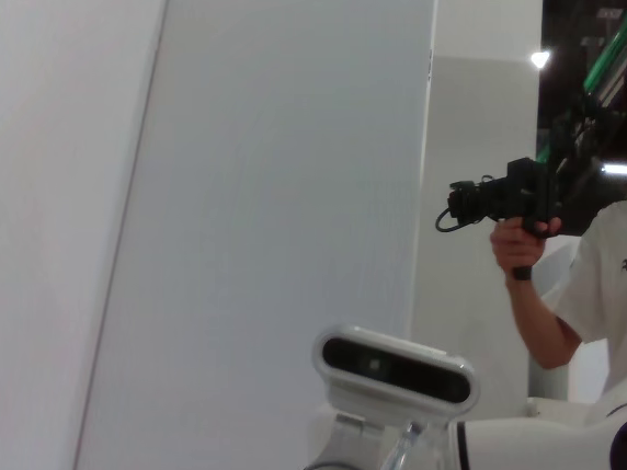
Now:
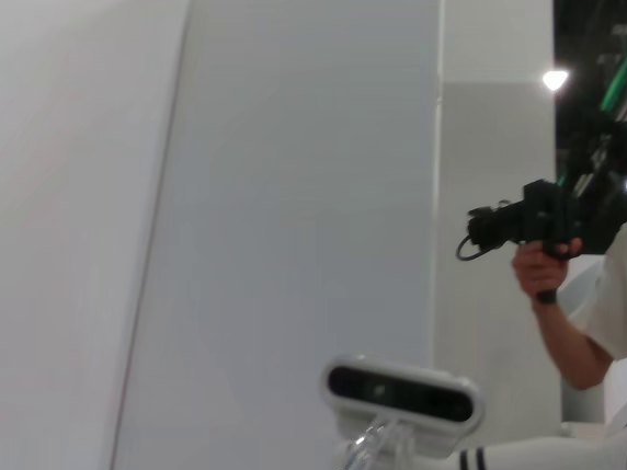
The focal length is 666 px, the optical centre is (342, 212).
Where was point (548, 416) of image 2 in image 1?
[516, 392]
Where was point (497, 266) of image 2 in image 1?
[474, 240]
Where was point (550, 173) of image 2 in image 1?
[533, 152]
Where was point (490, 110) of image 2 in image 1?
[476, 87]
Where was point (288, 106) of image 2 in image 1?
[280, 71]
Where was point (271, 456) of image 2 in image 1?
[248, 423]
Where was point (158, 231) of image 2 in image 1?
[141, 192]
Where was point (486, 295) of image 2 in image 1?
[461, 271]
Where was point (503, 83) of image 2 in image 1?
[491, 61]
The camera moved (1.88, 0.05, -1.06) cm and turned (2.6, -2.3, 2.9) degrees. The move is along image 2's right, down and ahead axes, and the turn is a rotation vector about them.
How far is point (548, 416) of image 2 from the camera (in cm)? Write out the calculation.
Same point in image 1: (516, 392)
Lens distortion: small
With the camera's turn undone = (516, 392) rotated by (-2.6, 2.3, -2.9) degrees = (557, 417)
Parallax in x = 557 - 548 = 9 px, too small to triangulate
Estimated depth ~ 165.3 cm
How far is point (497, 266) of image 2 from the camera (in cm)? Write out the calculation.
Same point in image 1: (474, 240)
Lens distortion: small
With the camera's turn undone = (474, 240) rotated by (-2.6, 2.3, -2.9) degrees = (504, 263)
Parallax in x = 504 - 497 = 7 px, too small to triangulate
Estimated depth ~ 181.0 cm
